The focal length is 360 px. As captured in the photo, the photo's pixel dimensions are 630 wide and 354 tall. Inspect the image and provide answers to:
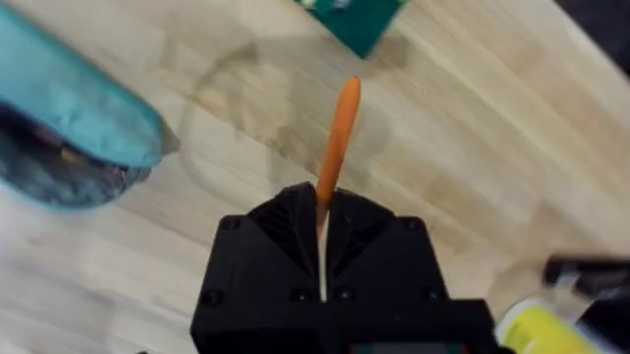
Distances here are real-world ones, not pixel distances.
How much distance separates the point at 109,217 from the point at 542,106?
0.521m

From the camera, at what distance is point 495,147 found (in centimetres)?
45.2

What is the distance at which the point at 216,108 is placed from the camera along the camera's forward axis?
0.370 metres

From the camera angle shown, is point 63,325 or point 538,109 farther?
point 538,109

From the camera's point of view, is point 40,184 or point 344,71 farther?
point 344,71

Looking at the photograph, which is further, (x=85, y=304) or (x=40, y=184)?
(x=85, y=304)

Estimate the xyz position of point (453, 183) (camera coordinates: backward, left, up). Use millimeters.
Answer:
(-454, -169, -15)

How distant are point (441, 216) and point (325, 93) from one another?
0.723 ft

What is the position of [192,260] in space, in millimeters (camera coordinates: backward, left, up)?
(-409, 144, -101)

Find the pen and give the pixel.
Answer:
[338, 133]

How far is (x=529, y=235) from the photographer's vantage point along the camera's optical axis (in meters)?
0.503

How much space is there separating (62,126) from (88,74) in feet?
0.209

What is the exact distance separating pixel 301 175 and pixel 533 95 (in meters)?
0.302

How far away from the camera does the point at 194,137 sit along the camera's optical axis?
14.69 inches

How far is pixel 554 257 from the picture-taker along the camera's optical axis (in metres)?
0.525

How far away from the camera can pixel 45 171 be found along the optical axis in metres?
0.296

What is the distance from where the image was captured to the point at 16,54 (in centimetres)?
26.7

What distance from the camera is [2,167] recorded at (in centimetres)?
26.6
